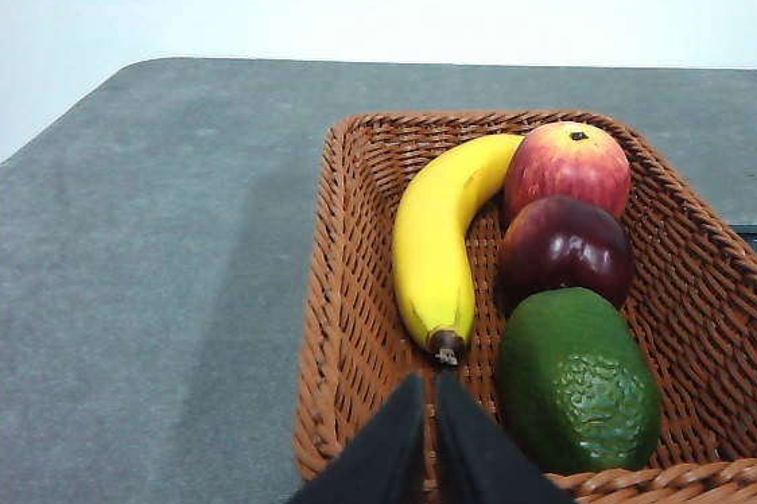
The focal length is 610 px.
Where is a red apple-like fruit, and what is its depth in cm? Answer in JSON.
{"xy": [569, 166], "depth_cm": 32.1}
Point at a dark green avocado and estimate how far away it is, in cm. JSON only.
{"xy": [579, 382], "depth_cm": 21.0}
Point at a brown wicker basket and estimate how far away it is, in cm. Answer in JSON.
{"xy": [346, 324], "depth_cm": 23.5}
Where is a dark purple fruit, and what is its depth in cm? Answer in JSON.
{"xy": [566, 245], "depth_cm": 27.4}
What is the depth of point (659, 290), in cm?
30.7
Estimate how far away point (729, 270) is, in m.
0.272
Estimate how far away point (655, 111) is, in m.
0.601
